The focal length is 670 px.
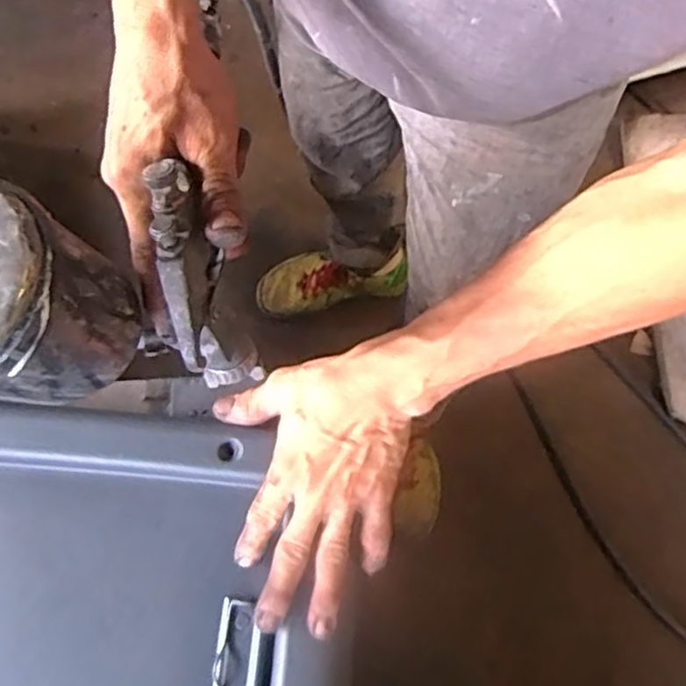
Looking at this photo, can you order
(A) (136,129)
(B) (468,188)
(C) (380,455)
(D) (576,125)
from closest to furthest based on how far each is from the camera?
(A) (136,129)
(C) (380,455)
(D) (576,125)
(B) (468,188)

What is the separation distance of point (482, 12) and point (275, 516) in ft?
1.039

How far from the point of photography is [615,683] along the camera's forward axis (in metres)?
1.112

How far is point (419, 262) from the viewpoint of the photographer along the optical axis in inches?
28.98

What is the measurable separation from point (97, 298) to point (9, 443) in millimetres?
229

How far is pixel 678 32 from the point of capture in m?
0.260

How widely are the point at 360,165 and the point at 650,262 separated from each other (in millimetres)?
527

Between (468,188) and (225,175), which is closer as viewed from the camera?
(225,175)

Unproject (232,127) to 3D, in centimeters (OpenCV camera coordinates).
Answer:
(-5.4, -10.6, 31.9)

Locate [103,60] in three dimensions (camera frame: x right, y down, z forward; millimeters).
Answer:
(-467, -554, 1266)

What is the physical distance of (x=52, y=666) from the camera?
0.468m

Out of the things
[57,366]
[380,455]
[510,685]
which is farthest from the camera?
[510,685]

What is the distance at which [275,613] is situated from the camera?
434 mm

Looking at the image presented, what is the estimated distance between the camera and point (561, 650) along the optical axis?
112.0cm

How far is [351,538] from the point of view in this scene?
1.433 ft

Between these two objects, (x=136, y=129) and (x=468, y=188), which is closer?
(x=136, y=129)

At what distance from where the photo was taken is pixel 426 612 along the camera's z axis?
1123 millimetres

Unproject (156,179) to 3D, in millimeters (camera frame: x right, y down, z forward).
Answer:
(-81, -72, 289)

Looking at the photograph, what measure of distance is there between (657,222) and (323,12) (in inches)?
12.06

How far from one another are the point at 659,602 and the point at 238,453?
97.2cm

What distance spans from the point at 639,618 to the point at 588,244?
1018mm

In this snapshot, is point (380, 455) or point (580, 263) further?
point (380, 455)

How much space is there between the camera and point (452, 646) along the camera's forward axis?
1.109 m
